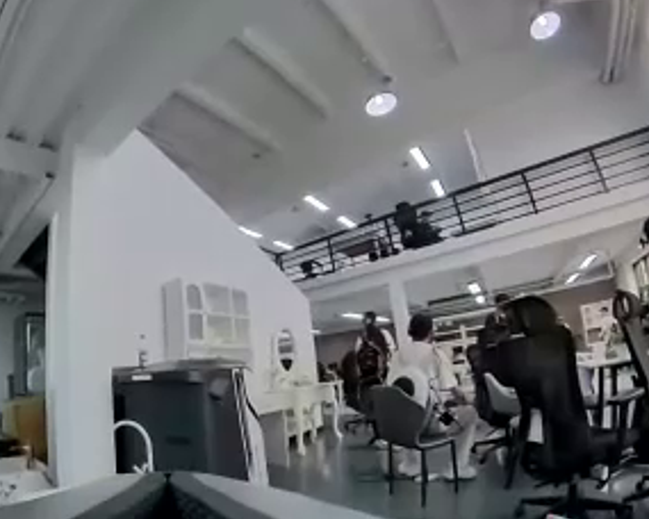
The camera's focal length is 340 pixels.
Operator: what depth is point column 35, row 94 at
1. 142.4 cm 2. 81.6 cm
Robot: 1
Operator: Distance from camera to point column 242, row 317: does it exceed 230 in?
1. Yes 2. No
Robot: 2
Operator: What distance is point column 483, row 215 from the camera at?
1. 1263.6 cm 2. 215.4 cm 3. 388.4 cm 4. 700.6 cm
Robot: 4
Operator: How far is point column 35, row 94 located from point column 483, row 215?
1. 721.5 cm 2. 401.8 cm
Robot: 1
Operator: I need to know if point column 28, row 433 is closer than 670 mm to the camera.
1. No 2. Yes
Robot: 1
